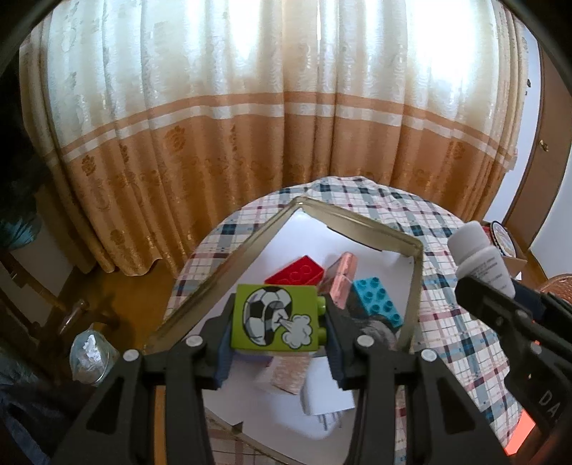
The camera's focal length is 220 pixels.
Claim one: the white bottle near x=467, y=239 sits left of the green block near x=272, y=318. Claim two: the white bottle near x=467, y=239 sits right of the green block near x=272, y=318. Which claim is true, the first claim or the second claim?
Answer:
the second claim
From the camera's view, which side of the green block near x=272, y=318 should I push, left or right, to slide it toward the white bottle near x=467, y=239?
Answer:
left
